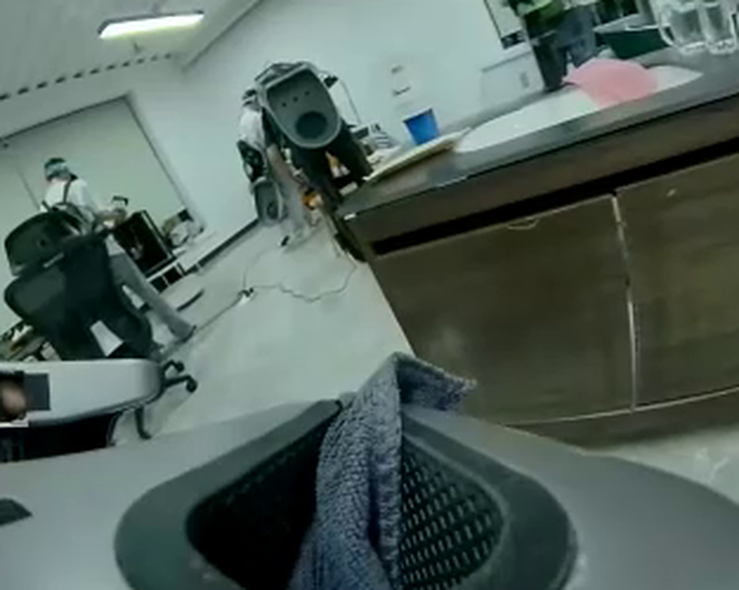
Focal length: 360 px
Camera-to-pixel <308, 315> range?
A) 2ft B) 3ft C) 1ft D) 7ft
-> D)
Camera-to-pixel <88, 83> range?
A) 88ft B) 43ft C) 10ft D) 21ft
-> C)
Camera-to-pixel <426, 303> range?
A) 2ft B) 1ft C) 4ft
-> A)
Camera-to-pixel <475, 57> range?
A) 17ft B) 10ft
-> B)
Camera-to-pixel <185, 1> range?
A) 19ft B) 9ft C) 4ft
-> B)
